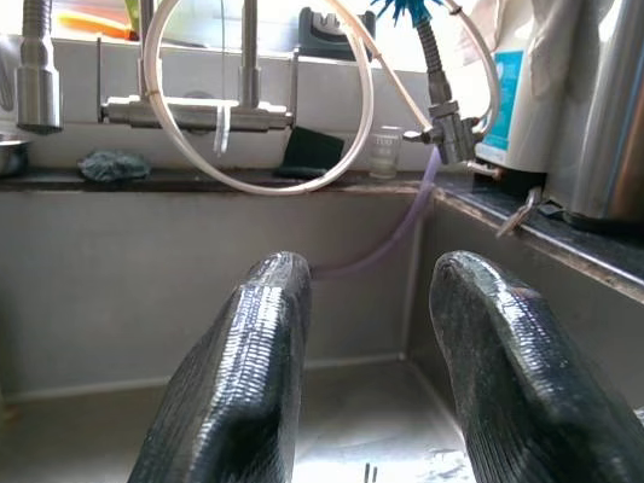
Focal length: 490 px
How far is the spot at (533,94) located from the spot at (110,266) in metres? I get 0.451 meters.
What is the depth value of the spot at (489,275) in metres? It's about 0.082 meters away.
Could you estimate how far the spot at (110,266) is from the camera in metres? Its depth is about 0.491 meters.
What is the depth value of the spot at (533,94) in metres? Somewhere near 0.466 meters.
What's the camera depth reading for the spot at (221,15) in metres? 0.487 meters or so.
